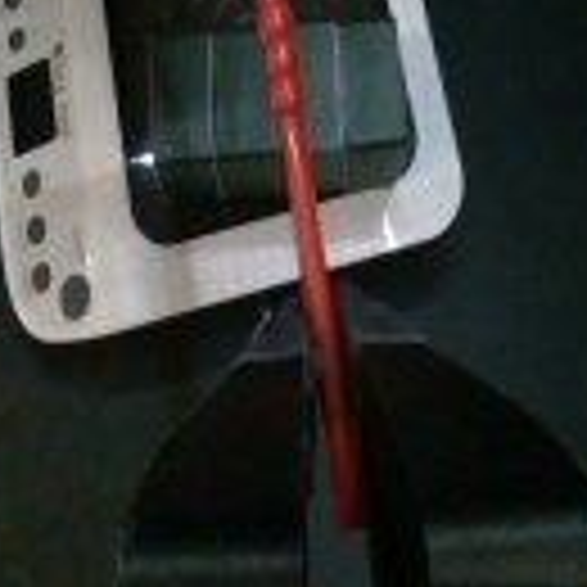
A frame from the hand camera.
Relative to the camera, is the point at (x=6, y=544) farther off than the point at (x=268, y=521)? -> Yes
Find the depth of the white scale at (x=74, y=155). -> 287 mm
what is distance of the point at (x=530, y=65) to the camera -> 325 mm
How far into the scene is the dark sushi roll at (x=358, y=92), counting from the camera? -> 256 mm
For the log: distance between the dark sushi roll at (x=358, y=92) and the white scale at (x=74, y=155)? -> 118 mm
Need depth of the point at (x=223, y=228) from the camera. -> 287 mm
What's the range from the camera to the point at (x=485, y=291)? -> 305 mm
